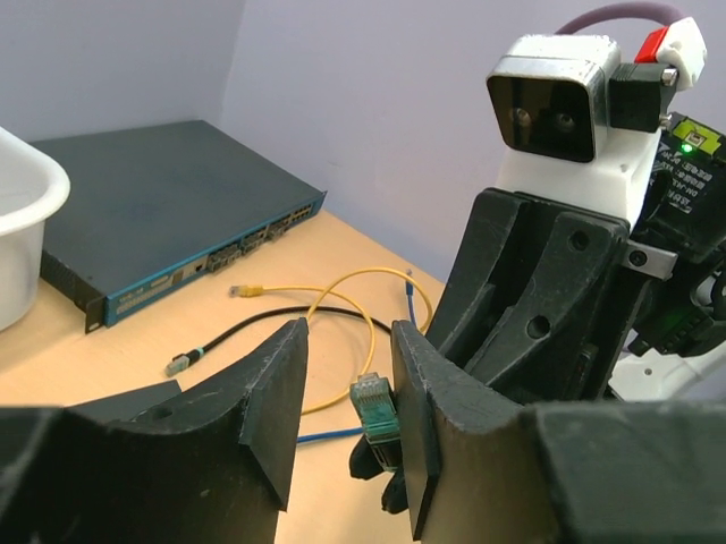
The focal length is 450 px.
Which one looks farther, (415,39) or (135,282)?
(415,39)

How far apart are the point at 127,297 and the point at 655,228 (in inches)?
18.13

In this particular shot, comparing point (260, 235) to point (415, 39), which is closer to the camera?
point (260, 235)

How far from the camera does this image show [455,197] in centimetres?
76.6

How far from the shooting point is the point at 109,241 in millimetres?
489

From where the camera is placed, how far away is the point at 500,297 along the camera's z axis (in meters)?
0.175

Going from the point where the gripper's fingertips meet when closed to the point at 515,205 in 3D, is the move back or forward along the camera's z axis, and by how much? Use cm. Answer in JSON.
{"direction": "forward", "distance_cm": 2.3}

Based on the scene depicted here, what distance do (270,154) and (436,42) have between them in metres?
0.373

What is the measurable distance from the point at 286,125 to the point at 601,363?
2.532 ft

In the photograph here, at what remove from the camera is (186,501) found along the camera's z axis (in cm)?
5.8

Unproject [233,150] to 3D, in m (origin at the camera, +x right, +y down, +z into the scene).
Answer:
(-0.237, -0.228, 0.785)

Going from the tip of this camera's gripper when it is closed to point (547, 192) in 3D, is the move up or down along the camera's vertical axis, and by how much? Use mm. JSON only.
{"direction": "up", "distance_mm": 51}

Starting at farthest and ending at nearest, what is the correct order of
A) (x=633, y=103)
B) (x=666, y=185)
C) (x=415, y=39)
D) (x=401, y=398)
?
(x=415, y=39)
(x=666, y=185)
(x=633, y=103)
(x=401, y=398)

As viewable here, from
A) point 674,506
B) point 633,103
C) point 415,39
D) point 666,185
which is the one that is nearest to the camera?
point 674,506

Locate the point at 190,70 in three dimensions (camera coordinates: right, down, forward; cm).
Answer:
(-30.2, -35.6, 75.4)

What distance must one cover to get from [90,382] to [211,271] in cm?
20.9

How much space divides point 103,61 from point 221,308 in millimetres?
395

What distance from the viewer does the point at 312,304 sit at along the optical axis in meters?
0.609

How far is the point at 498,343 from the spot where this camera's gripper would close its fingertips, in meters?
0.055

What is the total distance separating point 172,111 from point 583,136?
0.778 metres

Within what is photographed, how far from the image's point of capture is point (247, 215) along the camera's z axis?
641mm

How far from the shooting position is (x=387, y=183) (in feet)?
2.635

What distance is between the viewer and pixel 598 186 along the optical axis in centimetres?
16.6

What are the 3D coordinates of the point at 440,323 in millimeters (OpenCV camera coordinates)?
(29, 18, 173)

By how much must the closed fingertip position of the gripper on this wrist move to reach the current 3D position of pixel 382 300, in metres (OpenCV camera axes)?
(0.031, 0.018, 0.536)

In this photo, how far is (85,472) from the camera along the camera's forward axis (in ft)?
0.129

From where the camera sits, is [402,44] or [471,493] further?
[402,44]
